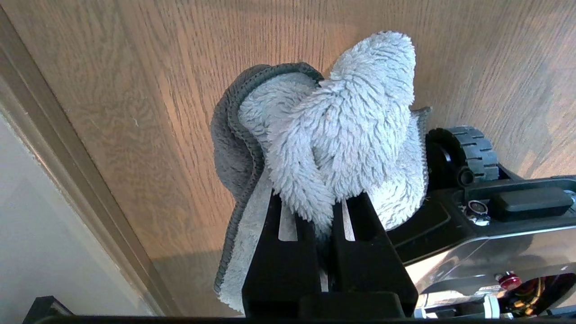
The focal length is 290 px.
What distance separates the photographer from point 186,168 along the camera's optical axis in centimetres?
49.5

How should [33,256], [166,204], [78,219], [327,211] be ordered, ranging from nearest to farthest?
[327,211]
[33,256]
[78,219]
[166,204]

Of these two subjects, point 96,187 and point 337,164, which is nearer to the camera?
point 337,164

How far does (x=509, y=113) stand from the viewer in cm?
53.0

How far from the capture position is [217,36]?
14.56 inches

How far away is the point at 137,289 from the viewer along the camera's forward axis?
24.09 inches

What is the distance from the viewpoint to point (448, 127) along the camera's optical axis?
529 millimetres

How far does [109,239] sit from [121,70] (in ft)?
0.976

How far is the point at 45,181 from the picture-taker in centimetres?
37.6

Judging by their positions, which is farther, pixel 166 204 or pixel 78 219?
pixel 166 204

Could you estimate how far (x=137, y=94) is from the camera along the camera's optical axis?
15.64 inches

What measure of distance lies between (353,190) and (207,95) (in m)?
0.361

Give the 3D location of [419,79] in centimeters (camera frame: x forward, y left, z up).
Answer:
(45.8, -20.6, 13.4)

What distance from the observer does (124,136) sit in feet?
1.424

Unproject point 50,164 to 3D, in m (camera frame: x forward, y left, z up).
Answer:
(0.370, 0.299, 0.001)

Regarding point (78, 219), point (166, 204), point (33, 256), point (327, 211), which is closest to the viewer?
point (327, 211)

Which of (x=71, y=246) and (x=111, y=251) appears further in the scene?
(x=111, y=251)

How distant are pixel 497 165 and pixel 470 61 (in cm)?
16.4

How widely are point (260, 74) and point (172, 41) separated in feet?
0.974

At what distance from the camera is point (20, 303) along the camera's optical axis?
1.117ft

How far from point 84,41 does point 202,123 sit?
170 mm

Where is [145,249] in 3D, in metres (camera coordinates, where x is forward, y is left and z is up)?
(0.629, 0.304, -0.180)

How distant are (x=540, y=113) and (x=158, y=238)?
0.779 meters
